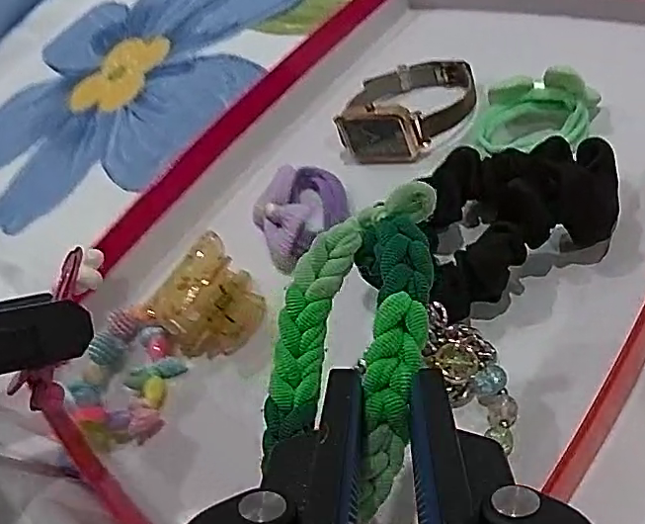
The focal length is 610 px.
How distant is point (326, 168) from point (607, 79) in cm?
12.7

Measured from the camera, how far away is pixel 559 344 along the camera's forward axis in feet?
0.545

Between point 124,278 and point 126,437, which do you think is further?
point 124,278

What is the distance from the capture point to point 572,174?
0.171 m

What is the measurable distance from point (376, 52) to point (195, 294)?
16.9 cm

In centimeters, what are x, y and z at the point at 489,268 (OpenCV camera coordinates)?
(4.8, 0.2, 17.2)

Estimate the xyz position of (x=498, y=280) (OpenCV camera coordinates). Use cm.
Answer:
(5.1, 0.6, 17.3)

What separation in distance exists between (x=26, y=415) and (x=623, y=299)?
0.233 meters

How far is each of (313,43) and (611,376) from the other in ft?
0.788

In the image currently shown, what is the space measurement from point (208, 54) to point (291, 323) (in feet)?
0.872

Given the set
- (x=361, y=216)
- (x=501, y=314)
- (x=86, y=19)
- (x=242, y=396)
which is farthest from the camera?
(x=86, y=19)

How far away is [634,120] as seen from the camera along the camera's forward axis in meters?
0.206

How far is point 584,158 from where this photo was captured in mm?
182

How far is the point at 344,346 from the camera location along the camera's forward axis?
0.660ft

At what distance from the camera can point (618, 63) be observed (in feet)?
0.747

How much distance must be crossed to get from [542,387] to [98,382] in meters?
0.172

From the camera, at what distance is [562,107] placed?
213 mm

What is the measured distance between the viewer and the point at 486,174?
0.196 meters

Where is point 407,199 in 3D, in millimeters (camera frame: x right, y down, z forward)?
(21, -15, 149)

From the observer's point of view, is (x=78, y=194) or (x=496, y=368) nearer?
(x=496, y=368)

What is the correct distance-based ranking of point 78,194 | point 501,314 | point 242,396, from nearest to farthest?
point 501,314
point 242,396
point 78,194

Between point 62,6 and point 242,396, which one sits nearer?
point 242,396

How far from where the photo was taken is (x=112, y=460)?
0.210 meters
